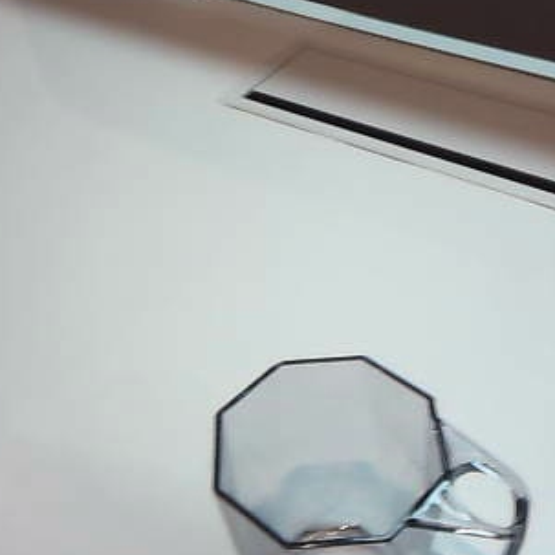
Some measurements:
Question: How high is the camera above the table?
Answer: The lens's height over the table is 32.8 cm.

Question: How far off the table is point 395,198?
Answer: Measured up from the table, point 395,198 is at 0.0 cm.

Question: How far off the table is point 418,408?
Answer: Relative to the table, the height of point 418,408 is 9.7 cm.

